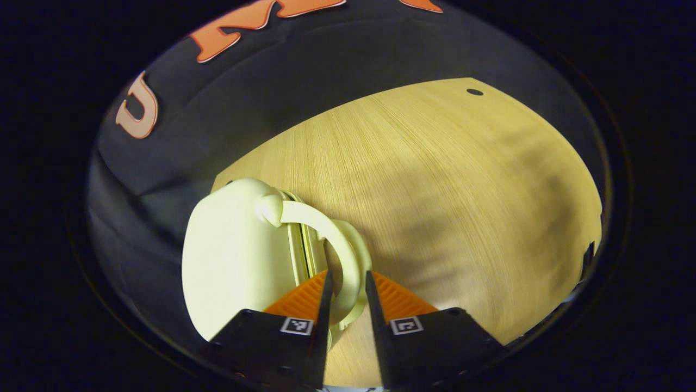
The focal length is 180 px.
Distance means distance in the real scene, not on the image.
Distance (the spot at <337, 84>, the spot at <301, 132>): 8.0 inches.
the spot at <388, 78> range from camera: 14.5 inches.
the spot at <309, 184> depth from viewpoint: 15.2 inches.
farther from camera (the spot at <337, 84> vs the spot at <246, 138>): The spot at <246, 138>.
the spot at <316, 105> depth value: 17.4 inches.
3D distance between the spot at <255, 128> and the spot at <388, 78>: 17.2 inches.
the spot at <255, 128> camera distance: 17.6 inches.
